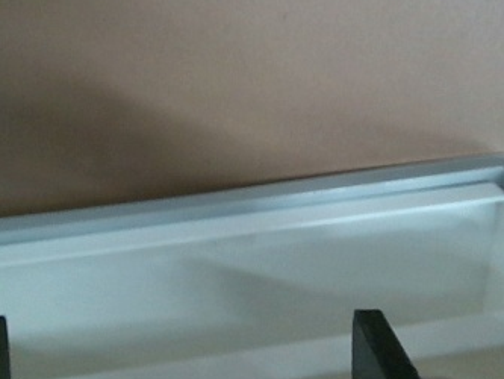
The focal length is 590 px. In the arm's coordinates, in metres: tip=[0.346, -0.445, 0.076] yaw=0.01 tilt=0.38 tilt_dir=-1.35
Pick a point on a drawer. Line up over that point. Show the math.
Drawer: pixel (186, 303)
Spot straight below the gripper: (177, 170)
Gap right in the picture ~ 0.001 m
Gap up in the picture ~ -0.039 m
Picture right, in the arm's axes = (cos(yaw), sin(yaw)) = (cos(0.01), sin(0.01)) = (1.000, 0.010)
Picture up, in the arm's axes = (-sin(yaw), cos(yaw)) = (-0.010, 1.000)
Move = gap right * picture right + gap up * picture up = 0.001 * (1.000, 0.010) + (-0.039) * (-0.010, 1.000) = (0.001, -0.039) m
Target = tip + move = (0.346, -0.445) + (0.001, -0.039) = (0.347, -0.484) m
Distance to move = sqrt(0.001**2 + (-0.039)**2) = 0.039 m
Already lined up (within 0.02 m)? 0.039 >= 0.02, so no
